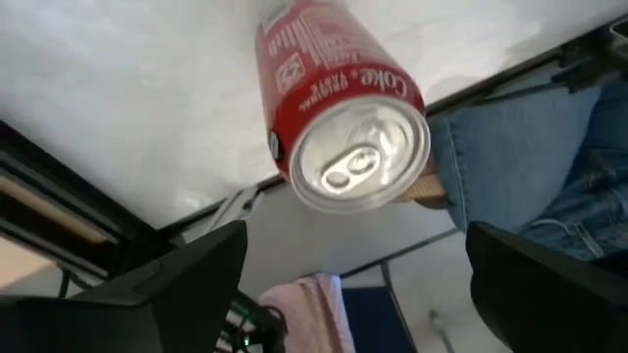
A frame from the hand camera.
Question: How far would the fingers have to move in a straight line to touch the red cola can near (344, 127)?
Answer: 1.5 inches in a straight line.

